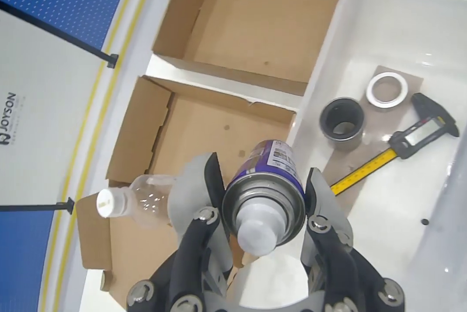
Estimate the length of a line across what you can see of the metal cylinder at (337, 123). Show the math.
Actual size ≈ 4.6 cm
Opposite edges: (319, 121), (362, 126)
Size in the image = √((362 - 319)² + (126 - 121)²) = 43 px
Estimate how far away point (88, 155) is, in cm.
192.7
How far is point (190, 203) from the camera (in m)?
0.11
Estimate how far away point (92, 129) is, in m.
1.94
